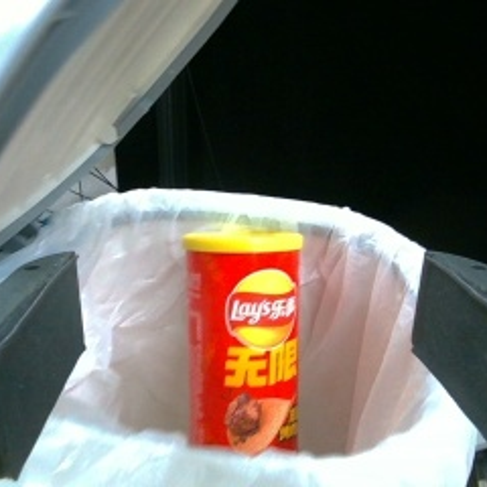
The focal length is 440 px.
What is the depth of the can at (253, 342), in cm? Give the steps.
True size ~ 5.9 cm
Opposite edges: (189, 342), (297, 342)
Apparent size = 297 - 189 = 108 px
Depth = focal length * true size / apparent size = 440 * 5.9 / 108 = 24.0 cm
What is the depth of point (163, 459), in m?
0.13
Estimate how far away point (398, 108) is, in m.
0.71
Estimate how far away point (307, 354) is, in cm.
29.5
